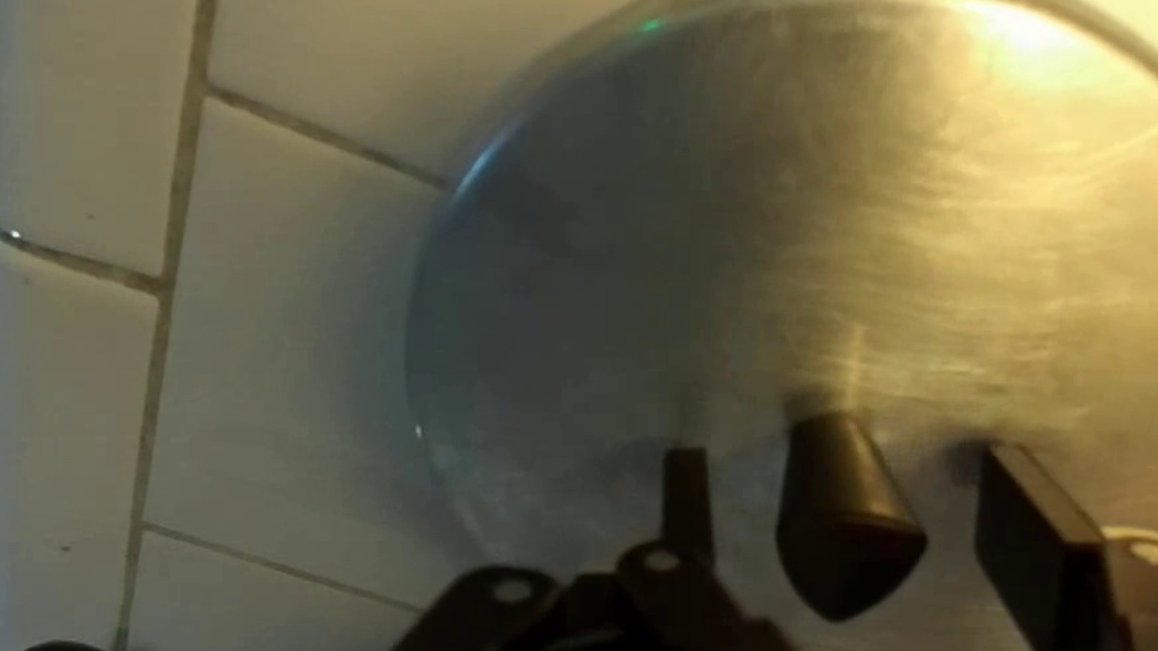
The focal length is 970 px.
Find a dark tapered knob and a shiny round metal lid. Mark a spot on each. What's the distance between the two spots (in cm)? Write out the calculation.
Dark tapered knob: pixel (848, 532), depth ≈ 13.9 cm
Shiny round metal lid: pixel (854, 187), depth ≈ 14.2 cm
Offset across the image ≈ 5.0 cm
Depth offset = 14.2 − 13.9 = 0.3 cm
Total distance = √(offset across the image² + depth offset²) = √(5.0² + 0.3²) = 5.0 cm
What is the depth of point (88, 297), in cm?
19.0
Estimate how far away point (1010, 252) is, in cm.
14.8
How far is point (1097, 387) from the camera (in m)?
0.161
